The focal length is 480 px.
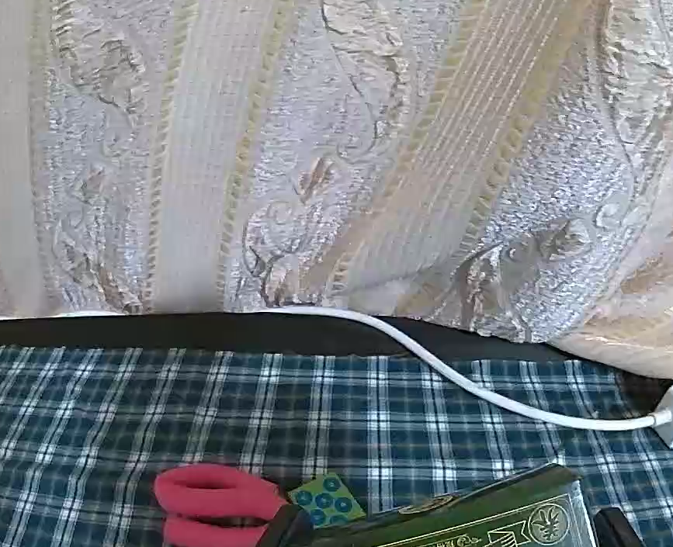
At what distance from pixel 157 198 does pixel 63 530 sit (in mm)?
225

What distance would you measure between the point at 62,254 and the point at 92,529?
21.9 centimetres

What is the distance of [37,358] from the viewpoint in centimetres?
34.9

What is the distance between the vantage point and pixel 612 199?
22.2cm

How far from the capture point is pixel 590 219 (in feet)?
0.766

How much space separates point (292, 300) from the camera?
375 mm

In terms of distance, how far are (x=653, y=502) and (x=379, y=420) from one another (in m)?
0.192

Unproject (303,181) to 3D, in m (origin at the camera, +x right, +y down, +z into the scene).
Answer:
(-0.023, -0.060, 0.311)

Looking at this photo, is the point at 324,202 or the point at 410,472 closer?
the point at 410,472

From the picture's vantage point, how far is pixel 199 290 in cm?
37.1

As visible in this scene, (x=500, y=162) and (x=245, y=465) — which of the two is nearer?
(x=500, y=162)

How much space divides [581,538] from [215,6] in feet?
1.021

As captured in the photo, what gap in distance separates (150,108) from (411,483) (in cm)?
29.3

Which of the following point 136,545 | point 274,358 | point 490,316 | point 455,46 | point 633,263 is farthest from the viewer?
point 274,358

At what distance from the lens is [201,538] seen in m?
0.213

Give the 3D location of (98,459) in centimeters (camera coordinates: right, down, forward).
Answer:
(-16.0, 10.7, 26.7)

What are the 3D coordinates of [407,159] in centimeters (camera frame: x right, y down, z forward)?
(4.0, -7.1, 28.9)

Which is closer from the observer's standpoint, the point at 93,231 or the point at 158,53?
the point at 158,53

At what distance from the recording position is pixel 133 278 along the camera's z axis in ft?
1.232

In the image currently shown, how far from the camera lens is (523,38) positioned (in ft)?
0.707

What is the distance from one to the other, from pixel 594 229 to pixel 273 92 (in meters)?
0.204

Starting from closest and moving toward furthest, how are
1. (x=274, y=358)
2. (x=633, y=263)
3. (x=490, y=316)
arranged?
(x=633, y=263)
(x=490, y=316)
(x=274, y=358)

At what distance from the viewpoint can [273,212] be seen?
1.057ft
